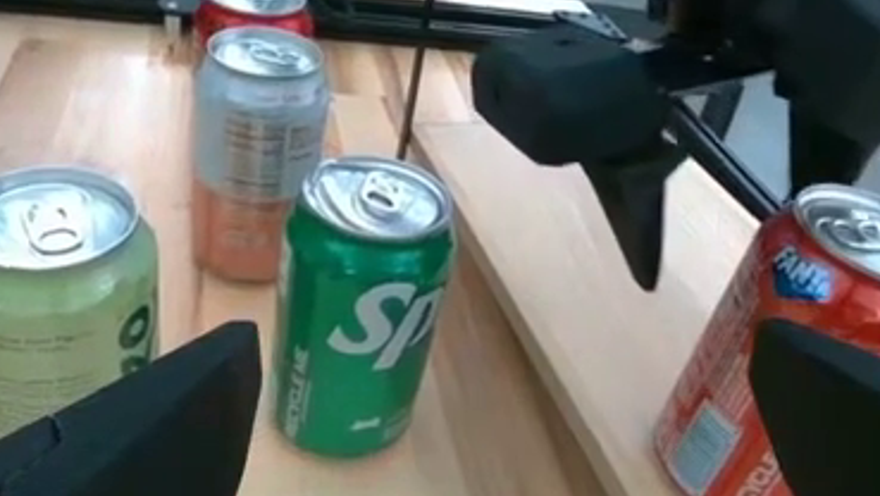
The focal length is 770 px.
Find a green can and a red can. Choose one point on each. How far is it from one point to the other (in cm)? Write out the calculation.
Green can: at (366, 268), depth ≈ 27.5 cm
Red can: at (854, 270), depth ≈ 22.9 cm
Difference in the image plane ≈ 15.1 cm
Depth difference = 27.5 - 22.9 = 4.6 cm
Distance = √(difference in the image plane² + depth difference²) = √(15.1² + 4.6²) = 15.8 cm
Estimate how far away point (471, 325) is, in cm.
42.5
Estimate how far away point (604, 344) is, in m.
0.362
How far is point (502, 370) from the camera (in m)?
0.401
